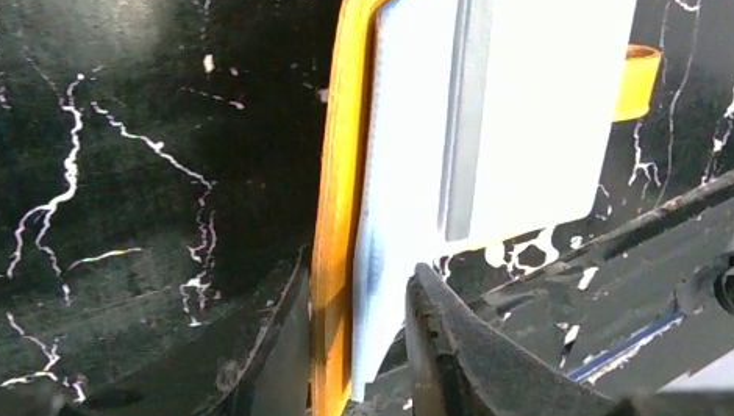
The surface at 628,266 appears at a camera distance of 31.2 cm.
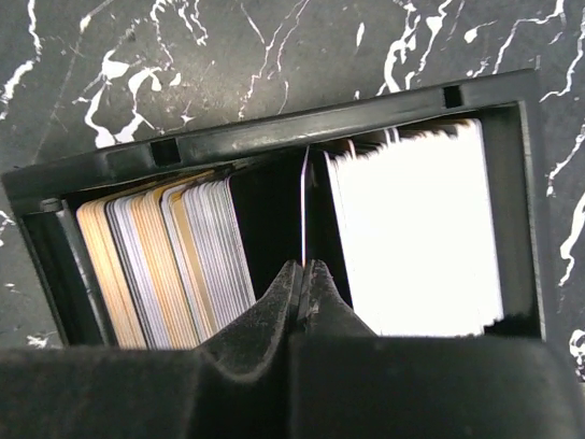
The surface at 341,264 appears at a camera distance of 17.0 cm.
